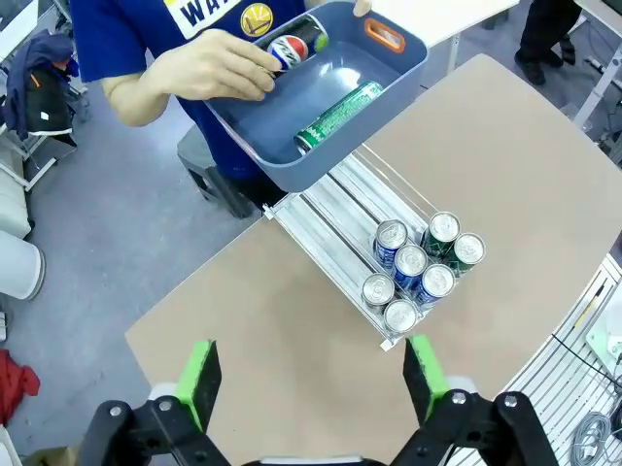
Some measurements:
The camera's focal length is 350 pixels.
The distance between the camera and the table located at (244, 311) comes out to 69.0 centimetres.
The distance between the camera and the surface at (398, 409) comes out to 58.3 centimetres.
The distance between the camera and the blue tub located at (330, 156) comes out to 44.0 centimetres.
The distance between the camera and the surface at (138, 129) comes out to 212.5 centimetres.
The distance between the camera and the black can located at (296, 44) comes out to 44.2 centimetres.
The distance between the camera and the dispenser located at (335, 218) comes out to 71.7 centimetres.
